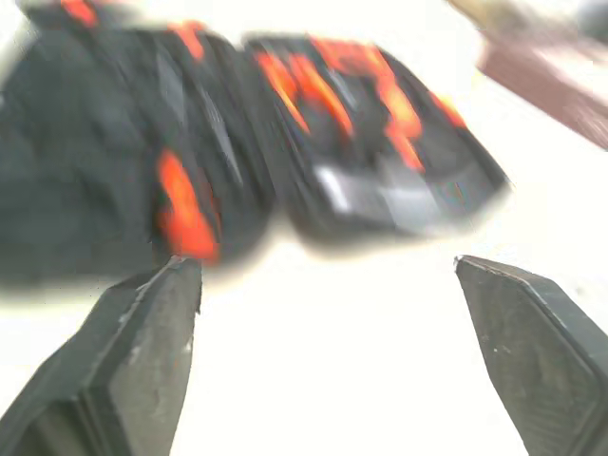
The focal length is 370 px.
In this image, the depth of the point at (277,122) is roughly 24 cm.
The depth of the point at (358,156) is 24 cm.
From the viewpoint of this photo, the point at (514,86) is 41 cm away.
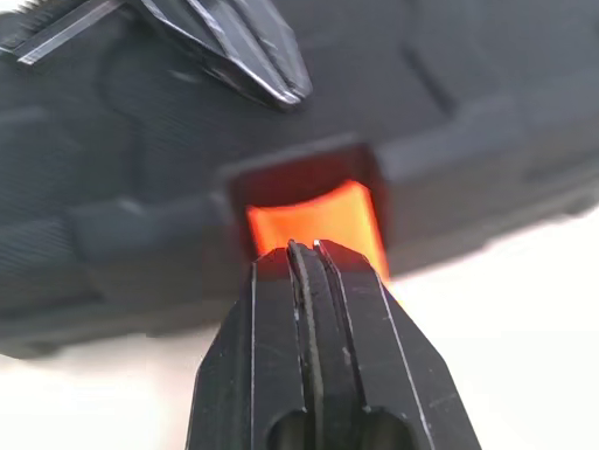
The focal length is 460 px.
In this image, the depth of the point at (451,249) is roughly 15 cm.
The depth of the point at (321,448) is 6 cm.
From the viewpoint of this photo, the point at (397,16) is 14 cm away.
